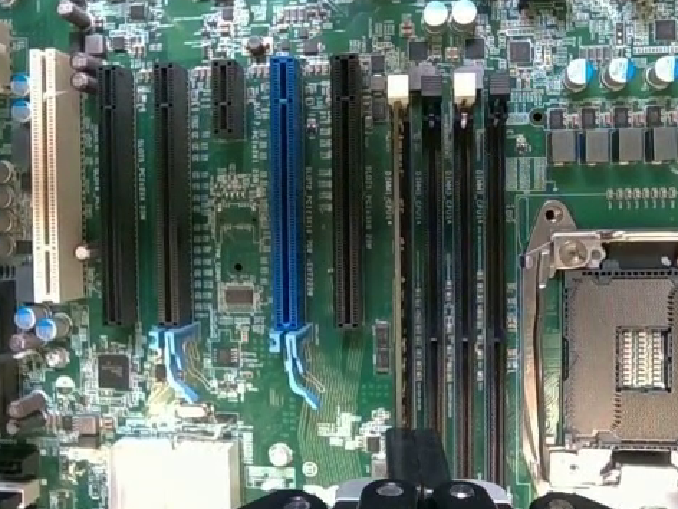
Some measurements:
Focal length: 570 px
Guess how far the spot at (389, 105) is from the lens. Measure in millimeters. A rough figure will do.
174

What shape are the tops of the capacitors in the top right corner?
Round.

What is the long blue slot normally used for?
It is normally used for plugging an expansion card, such as a graphics card, into a computer.

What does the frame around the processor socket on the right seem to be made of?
It seems to be made of shiny metal.

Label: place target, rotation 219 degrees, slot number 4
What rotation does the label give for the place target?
219 degrees

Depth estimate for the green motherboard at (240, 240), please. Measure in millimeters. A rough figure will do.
200

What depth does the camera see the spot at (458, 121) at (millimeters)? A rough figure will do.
180

